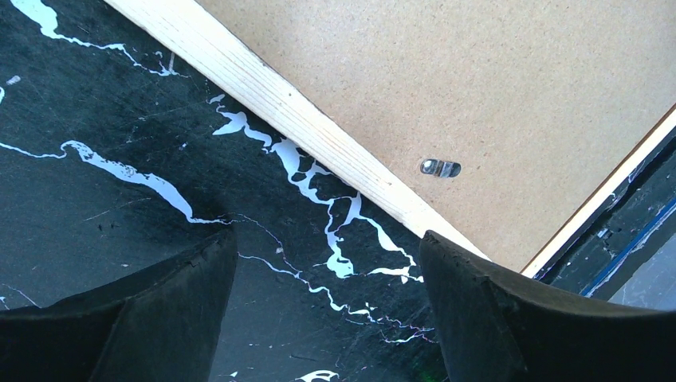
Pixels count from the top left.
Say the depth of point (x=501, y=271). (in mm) Depth: 97mm.
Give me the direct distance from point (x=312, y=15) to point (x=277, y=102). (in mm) 31mm
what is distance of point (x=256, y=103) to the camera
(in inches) The depth is 4.5in.
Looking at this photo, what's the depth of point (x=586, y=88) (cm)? Roughly 17.6cm from the viewpoint.
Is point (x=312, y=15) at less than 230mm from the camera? yes
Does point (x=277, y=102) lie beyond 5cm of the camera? yes
